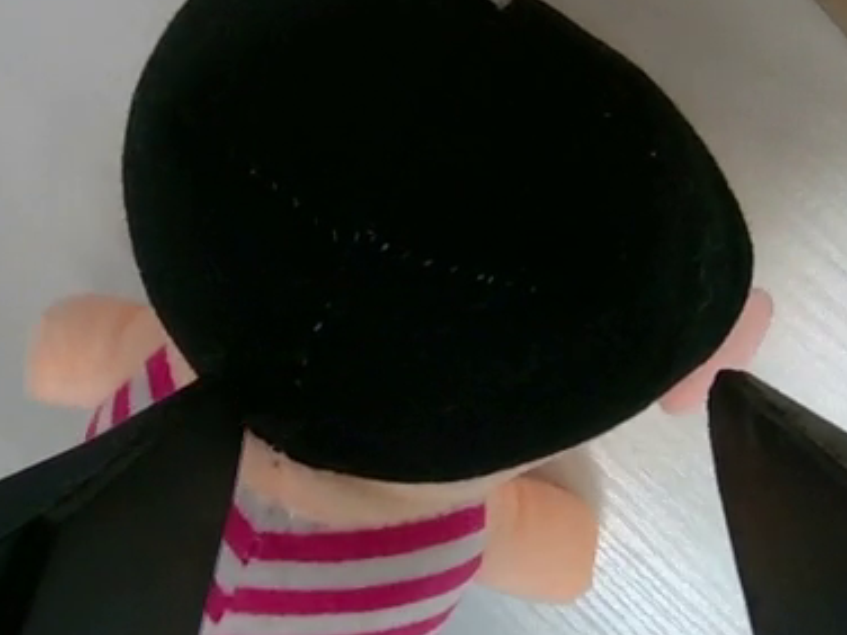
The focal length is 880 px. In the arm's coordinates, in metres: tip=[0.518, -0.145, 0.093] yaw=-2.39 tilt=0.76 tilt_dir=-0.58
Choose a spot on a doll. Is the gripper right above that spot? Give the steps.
Doll: pixel (433, 226)
Spot straight below the gripper: (472, 384)
Offset right in the image ~ -0.002 m
Offset up in the image ~ 0.029 m
Image right, in the arm's axes = (cos(yaw), sin(yaw)) = (cos(-2.39), sin(-2.39)) = (-0.731, -0.683)
Image up, in the arm's axes = (-sin(yaw), cos(yaw)) = (0.683, -0.731)
Move = offset right * image right + offset up * image up = -0.002 * (-0.731, -0.683) + 0.029 * (0.683, -0.731) = (0.021, -0.020) m
New position = tip + move = (0.518, -0.145) + (0.021, -0.020) = (0.539, -0.165) m
Distance to move = sqrt(0.021**2 + (-0.020)**2) = 0.029 m
Lined up (within 0.02 m)? 0.029 >= 0.02, so no
